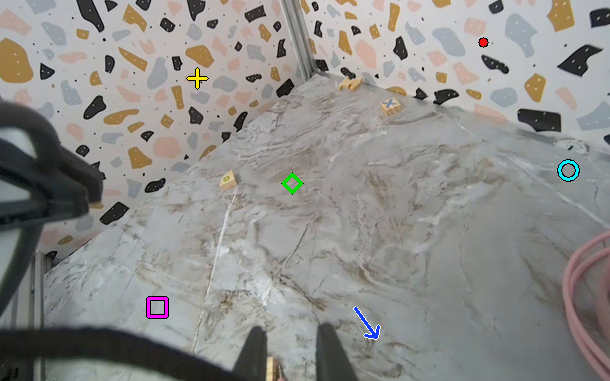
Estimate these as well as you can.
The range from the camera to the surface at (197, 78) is 68 cm.
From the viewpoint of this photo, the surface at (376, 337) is 35 cm away.
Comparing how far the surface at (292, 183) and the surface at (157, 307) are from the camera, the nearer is the surface at (157, 307).
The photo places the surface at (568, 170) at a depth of 42 cm.
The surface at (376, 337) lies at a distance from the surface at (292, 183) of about 27 cm.
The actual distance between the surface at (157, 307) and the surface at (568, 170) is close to 58 cm.
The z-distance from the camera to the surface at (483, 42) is 47 cm.
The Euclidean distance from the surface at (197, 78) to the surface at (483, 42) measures 56 cm.
